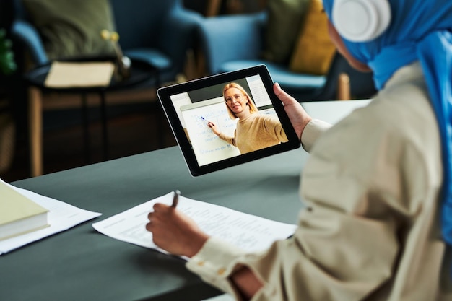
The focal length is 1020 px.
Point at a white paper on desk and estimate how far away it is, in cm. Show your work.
Pixel: (206, 221)
Endpoints: (94, 223), (294, 229)
Apparent span = √((294 - 94)² + (229 - 223)²) = 200 px
True span ≈ 34.4 cm
Distance from the camera = focal length · true span / apparent span = 1020 · 34.4 / 200 = 175.4 cm
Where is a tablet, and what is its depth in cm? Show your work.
Pixel: (227, 120)
Endpoints: (166, 115), (289, 121)
Apparent span = √((289 - 166)² + (121 - 115)²) = 123 px
True span ≈ 22.9 cm
Distance from the camera = focal length · true span / apparent span = 1020 · 22.9 / 123 = 189.9 cm
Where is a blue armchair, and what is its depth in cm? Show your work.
Pixel: (248, 51)
Endpoints: (199, 29), (371, 94)
Apparent span = √((371 - 199)² + (94 - 29)²) = 184 px
True span ≈ 65.0 cm
Distance from the camera = focal length · true span / apparent span = 1020 · 65.0 / 184 = 360.3 cm
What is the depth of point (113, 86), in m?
3.11
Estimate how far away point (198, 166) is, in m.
1.90
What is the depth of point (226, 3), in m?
4.48
